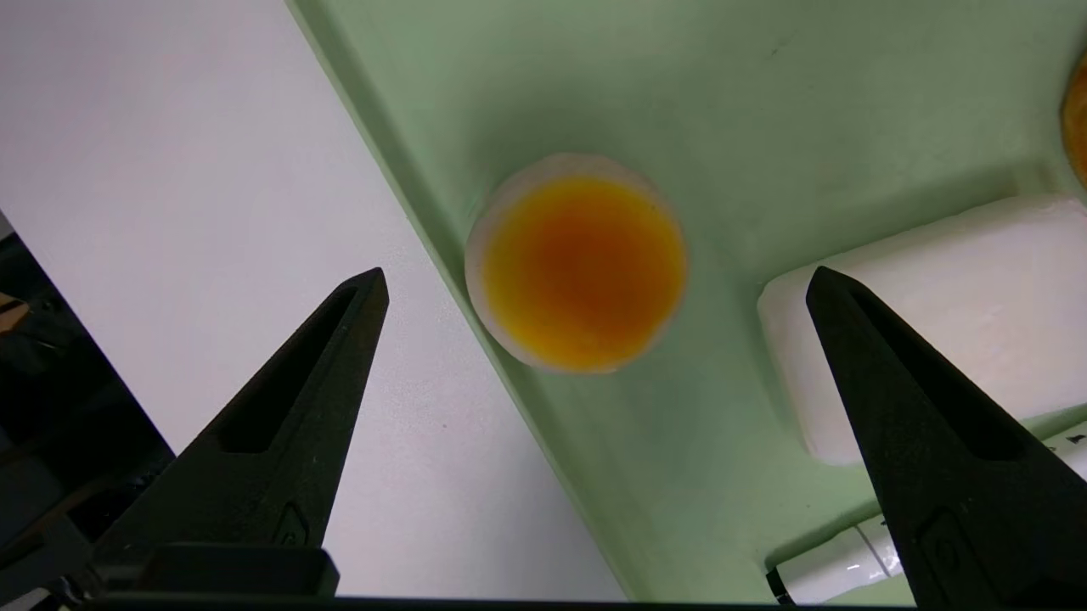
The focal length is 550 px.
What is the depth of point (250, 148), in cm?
18.6
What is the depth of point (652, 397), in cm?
19.1
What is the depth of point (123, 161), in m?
0.192
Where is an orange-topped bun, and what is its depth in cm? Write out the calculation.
Position in the image: (577, 262)
Opposite edges: (519, 358), (633, 172)
Size in the image = √((633 - 519)² + (358 - 172)²) = 218 px
True size ≈ 6.3 cm
Depth = focal length · true size / size in the image = 550 · 6.3 / 218 = 15.9 cm
